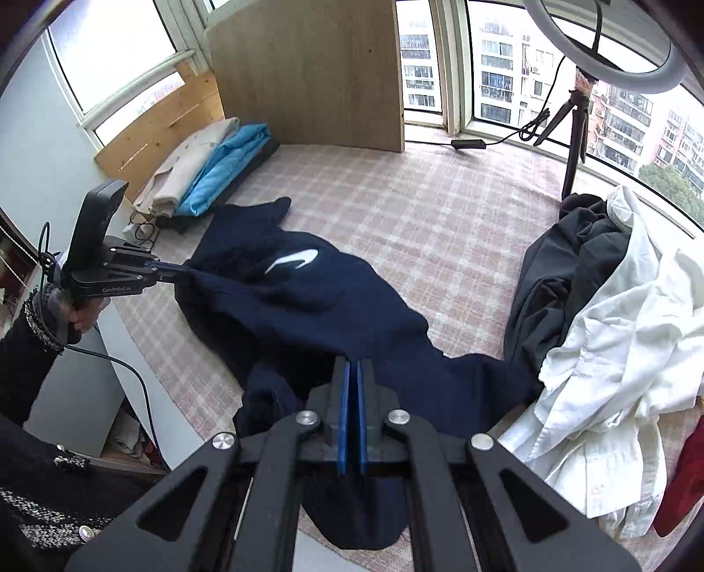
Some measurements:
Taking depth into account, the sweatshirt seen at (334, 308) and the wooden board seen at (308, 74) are 49.1 centimetres apart.
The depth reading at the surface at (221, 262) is 32.5 centimetres.
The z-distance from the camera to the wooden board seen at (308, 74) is 41.0 centimetres.
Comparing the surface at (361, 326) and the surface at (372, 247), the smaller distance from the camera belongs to the surface at (361, 326).
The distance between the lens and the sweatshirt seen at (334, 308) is 24.7 centimetres.
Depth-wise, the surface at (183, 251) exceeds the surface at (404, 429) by 37.4 centimetres.
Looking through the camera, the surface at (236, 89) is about 50.6 centimetres away.
